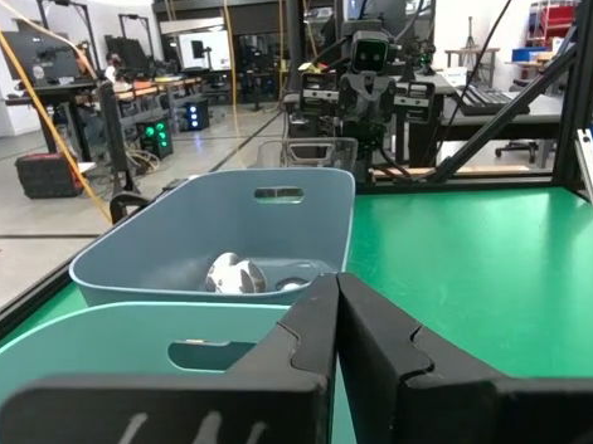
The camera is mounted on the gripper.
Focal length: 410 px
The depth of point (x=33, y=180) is 3.7 m.
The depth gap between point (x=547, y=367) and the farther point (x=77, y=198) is 3.4 m.
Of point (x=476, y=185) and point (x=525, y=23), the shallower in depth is point (x=476, y=185).
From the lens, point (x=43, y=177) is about 3.7 m away.
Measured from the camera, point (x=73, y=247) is 2.7 m away.
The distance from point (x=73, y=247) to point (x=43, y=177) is 1.4 m.
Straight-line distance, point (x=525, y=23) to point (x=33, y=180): 5.1 m.
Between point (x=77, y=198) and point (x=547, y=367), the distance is 4.0 m.
